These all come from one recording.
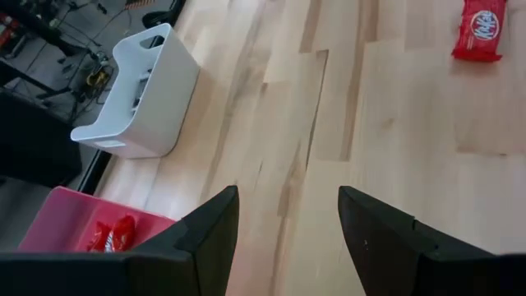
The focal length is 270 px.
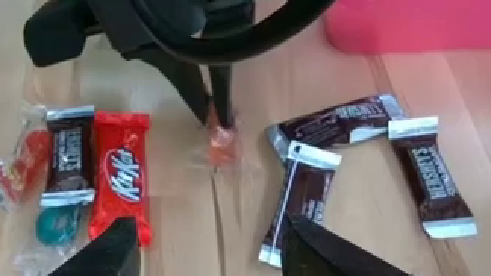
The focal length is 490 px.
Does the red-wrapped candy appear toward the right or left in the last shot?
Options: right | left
left
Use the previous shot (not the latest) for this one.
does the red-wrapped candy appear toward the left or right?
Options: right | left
right
